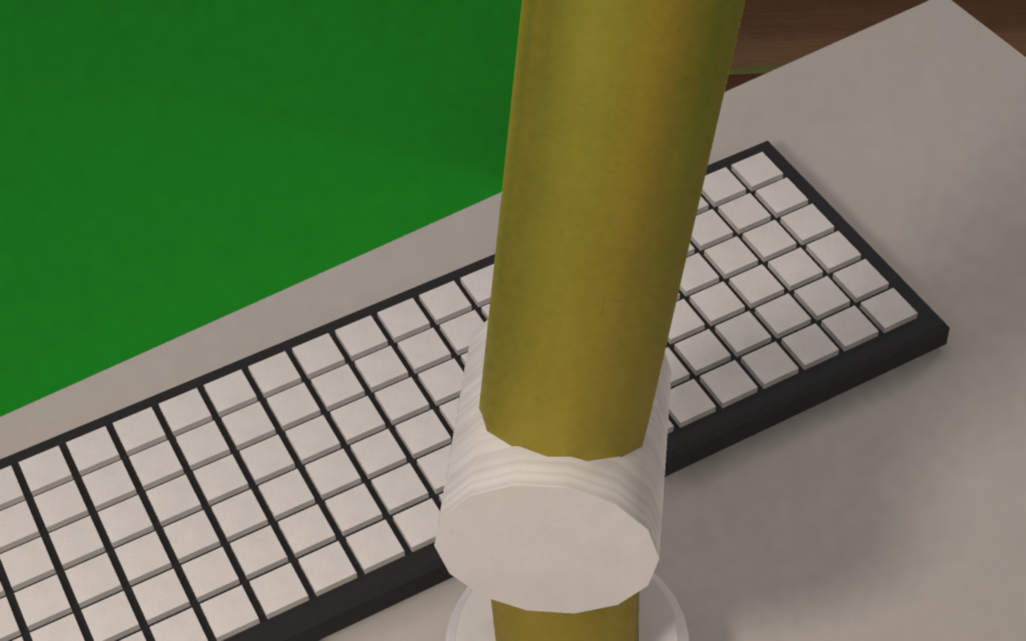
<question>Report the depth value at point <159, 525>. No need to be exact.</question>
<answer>63 cm.</answer>
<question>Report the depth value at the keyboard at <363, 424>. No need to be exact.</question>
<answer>66 cm.</answer>
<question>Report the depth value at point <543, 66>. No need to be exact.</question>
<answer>37 cm.</answer>
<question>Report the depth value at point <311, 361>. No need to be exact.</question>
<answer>68 cm.</answer>
